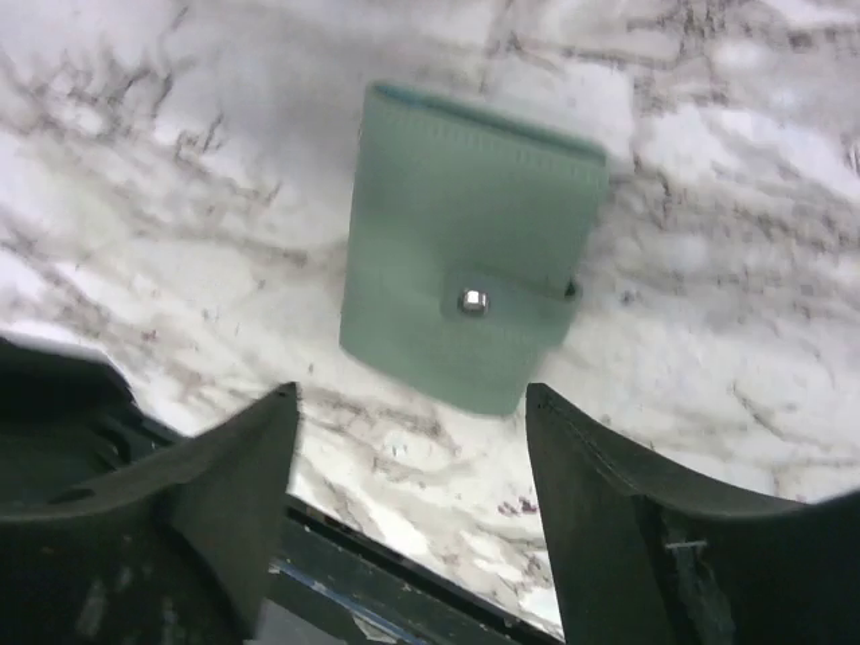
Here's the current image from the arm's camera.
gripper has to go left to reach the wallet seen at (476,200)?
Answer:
no
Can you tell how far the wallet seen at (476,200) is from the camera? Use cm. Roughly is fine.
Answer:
16 centimetres
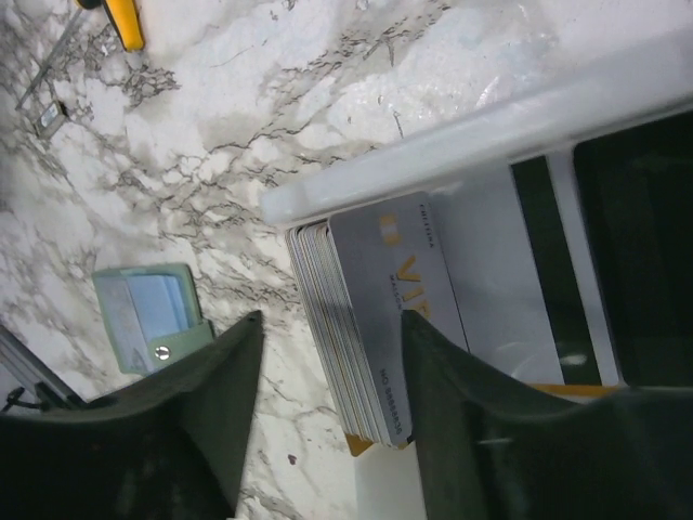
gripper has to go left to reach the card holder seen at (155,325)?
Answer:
yes
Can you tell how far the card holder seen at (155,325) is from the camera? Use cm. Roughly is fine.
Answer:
34 centimetres
